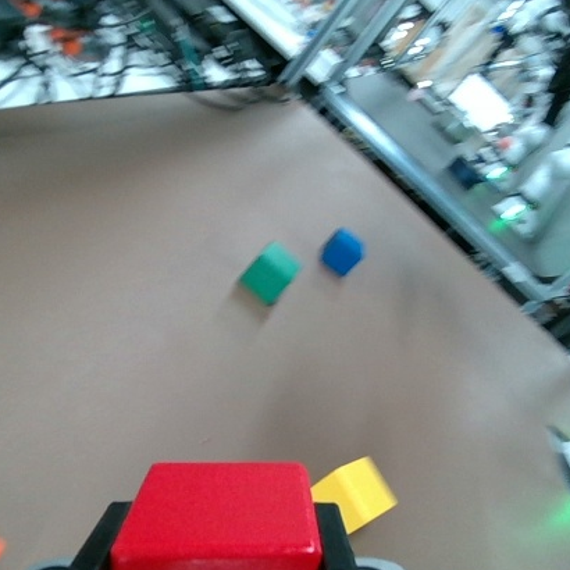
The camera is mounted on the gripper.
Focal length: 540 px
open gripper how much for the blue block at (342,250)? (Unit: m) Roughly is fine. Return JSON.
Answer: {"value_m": 0.06}
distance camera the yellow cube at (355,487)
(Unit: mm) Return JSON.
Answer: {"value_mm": 462}
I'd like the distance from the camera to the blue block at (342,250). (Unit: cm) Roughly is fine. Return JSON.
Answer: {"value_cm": 82}
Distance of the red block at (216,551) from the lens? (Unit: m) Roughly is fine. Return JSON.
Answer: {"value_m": 0.13}
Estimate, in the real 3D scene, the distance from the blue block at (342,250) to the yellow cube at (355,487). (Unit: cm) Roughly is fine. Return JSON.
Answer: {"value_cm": 44}
